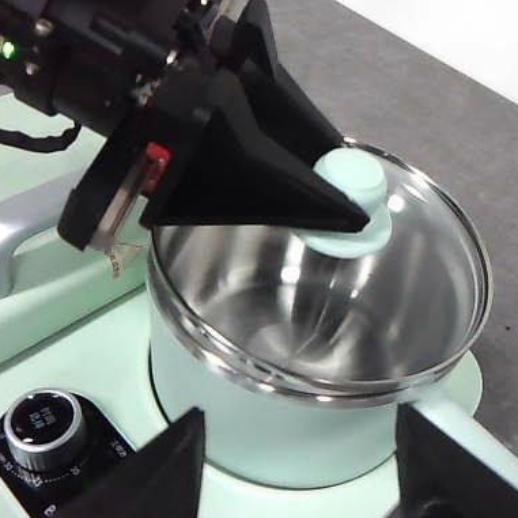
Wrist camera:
the knob at (45, 424) forward distance from tips along the gripper's axis - 13.1 centimetres
side offset from the fingertips to the knob at (45, 424) - left 11.5 centimetres
